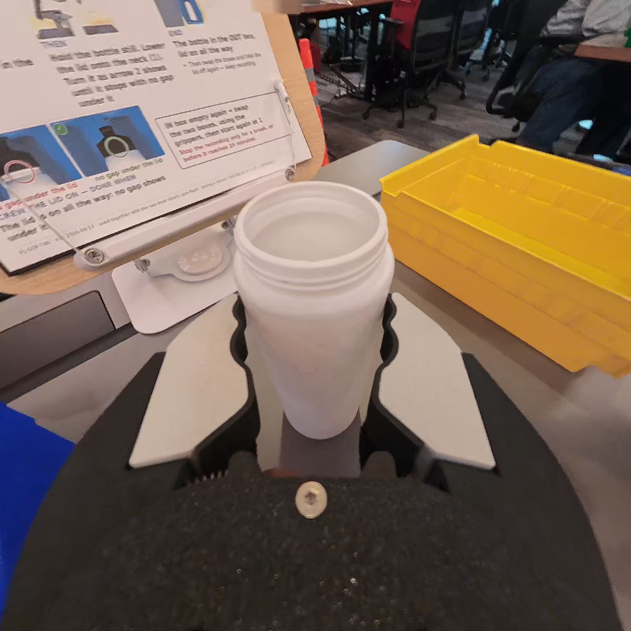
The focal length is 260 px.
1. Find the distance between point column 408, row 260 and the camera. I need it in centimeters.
36.1 centimeters
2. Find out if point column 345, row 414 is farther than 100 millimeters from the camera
yes
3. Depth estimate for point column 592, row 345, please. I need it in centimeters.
23.6 centimeters
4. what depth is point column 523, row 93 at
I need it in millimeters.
1438 millimeters
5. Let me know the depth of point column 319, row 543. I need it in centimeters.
4.4 centimeters
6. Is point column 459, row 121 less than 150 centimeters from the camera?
no
